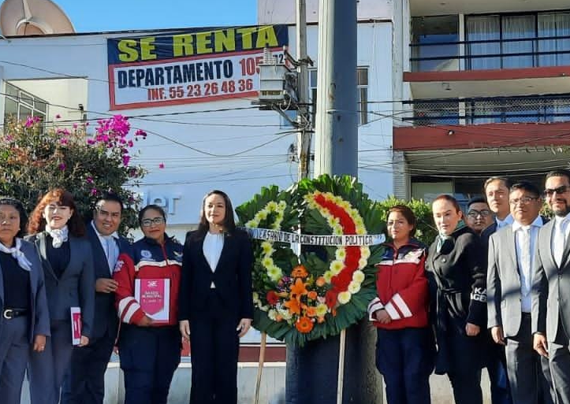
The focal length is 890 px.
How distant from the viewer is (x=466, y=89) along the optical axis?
28607 mm

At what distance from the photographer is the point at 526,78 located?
1103 inches

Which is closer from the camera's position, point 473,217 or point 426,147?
point 473,217

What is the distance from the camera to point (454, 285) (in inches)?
254

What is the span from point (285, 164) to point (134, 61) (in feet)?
18.0

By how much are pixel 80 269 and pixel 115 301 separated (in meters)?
0.45

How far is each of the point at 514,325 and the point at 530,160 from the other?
21.1 metres

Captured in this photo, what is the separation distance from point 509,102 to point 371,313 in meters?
21.2

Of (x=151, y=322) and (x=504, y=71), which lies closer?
(x=151, y=322)

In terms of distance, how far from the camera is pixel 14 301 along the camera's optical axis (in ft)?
19.1

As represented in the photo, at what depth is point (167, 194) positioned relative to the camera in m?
25.4

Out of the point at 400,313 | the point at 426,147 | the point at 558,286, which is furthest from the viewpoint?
the point at 426,147

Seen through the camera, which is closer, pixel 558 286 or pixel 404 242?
pixel 558 286

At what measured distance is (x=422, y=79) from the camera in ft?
89.9

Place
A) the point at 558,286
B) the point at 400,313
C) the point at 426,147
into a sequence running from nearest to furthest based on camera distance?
the point at 558,286
the point at 400,313
the point at 426,147

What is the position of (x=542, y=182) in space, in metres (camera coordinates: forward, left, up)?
(27.42, -7.80, 0.60)

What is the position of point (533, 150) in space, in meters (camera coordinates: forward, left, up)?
(25.49, -6.99, 1.45)

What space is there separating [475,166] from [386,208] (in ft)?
63.6

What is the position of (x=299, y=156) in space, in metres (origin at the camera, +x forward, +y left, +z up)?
(20.09, -0.33, 1.03)

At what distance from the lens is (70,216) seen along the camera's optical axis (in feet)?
21.0

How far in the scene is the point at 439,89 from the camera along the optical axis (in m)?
28.6

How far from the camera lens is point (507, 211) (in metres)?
7.02

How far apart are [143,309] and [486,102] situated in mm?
22336
